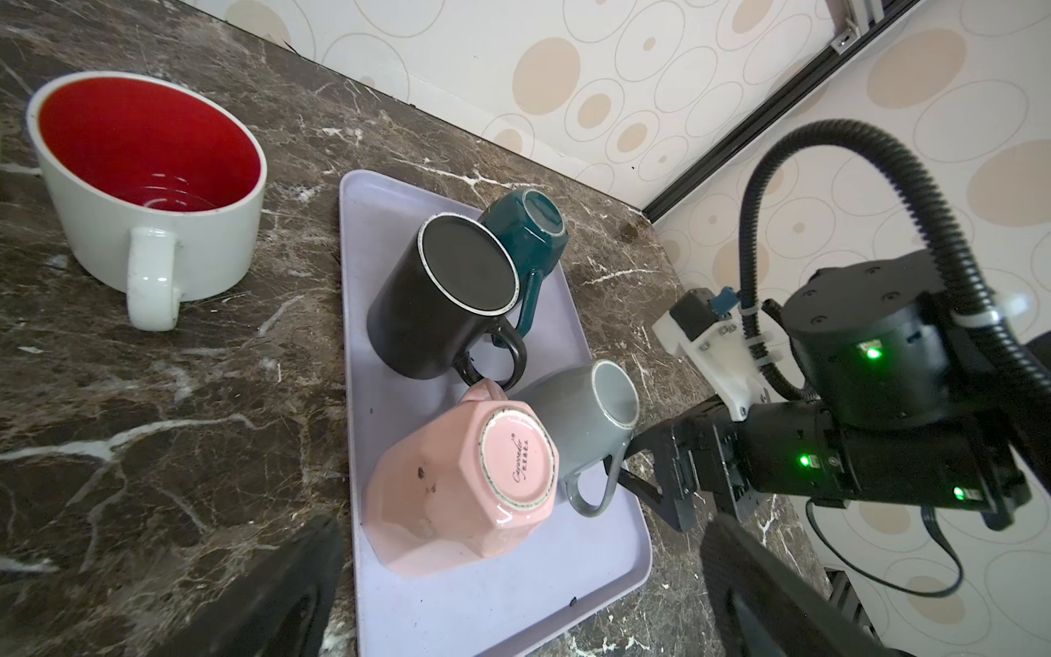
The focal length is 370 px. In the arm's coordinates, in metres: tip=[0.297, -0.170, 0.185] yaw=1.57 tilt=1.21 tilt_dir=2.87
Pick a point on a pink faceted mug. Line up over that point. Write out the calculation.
Pink faceted mug: at (461, 487)
Going straight down, the gripper lands at: (334, 592)
Gap right in the picture ~ 0.018 m
Gap up in the picture ~ 0.032 m
Picture right, in the arm's axes = (cos(yaw), sin(yaw)) = (cos(1.57), sin(1.57)) = (0.001, 1.000)
Picture up, in the arm's axes = (-sin(yaw), cos(yaw)) = (-1.000, 0.001)
Move = gap right * picture right + gap up * picture up = 0.018 * (0.001, 1.000) + 0.032 * (-1.000, 0.001) = (-0.032, 0.018) m
Goal = tip + move = (0.297, -0.170) + (-0.032, 0.018) = (0.265, -0.152) m
Distance to move = sqrt((-0.032)**2 + 0.018**2) = 0.037 m
Lined up before moving (within 0.02 m)? 0.037 >= 0.02, so no
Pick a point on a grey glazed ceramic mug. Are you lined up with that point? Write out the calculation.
Grey glazed ceramic mug: at (582, 400)
Going straight down, the gripper lands at: (334, 592)
Gap right in the picture ~ 0.113 m
Gap up in the picture ~ 0.105 m
Picture right, in the arm's axes = (cos(yaw), sin(yaw)) = (cos(1.57), sin(1.57)) = (0.001, 1.000)
Picture up, in the arm's axes = (-sin(yaw), cos(yaw)) = (-1.000, 0.001)
Move = gap right * picture right + gap up * picture up = 0.113 * (0.001, 1.000) + 0.105 * (-1.000, 0.001) = (-0.105, 0.113) m
Goal = tip + move = (0.297, -0.170) + (-0.105, 0.113) = (0.192, -0.057) m
Distance to move = sqrt((-0.105)**2 + 0.113**2) = 0.154 m
Lined up (within 0.02 m)? 0.154 >= 0.02, so no
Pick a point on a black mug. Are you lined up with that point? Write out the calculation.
Black mug: at (443, 302)
Going straight down, the gripper lands at: (334, 592)
Gap right in the picture ~ 0.001 m
Gap up in the picture ~ 0.134 m
Picture right, in the arm's axes = (cos(yaw), sin(yaw)) = (cos(1.57), sin(1.57)) = (0.001, 1.000)
Picture up, in the arm's axes = (-sin(yaw), cos(yaw)) = (-1.000, 0.001)
Move = gap right * picture right + gap up * picture up = 0.001 * (0.001, 1.000) + 0.134 * (-1.000, 0.001) = (-0.134, 0.001) m
Goal = tip + move = (0.297, -0.170) + (-0.134, 0.001) = (0.163, -0.169) m
Distance to move = sqrt((-0.134)**2 + 0.001**2) = 0.134 m
Lined up (within 0.02 m)? 0.134 >= 0.02, so no
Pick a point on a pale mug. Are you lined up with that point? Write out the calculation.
Pale mug: at (151, 160)
Going straight down, the gripper lands at: (334, 592)
Gap right in the picture ~ -0.170 m
Gap up in the picture ~ 0.191 m
Picture right, in the arm's axes = (cos(yaw), sin(yaw)) = (cos(1.57), sin(1.57)) = (0.001, 1.000)
Picture up, in the arm's axes = (-sin(yaw), cos(yaw)) = (-1.000, 0.001)
Move = gap right * picture right + gap up * picture up = -0.170 * (0.001, 1.000) + 0.191 * (-1.000, 0.001) = (-0.191, -0.170) m
Goal = tip + move = (0.297, -0.170) + (-0.191, -0.170) = (0.106, -0.340) m
Distance to move = sqrt((-0.191)**2 + (-0.170)**2) = 0.256 m
Lined up (within 0.02 m)? 0.256 >= 0.02, so no
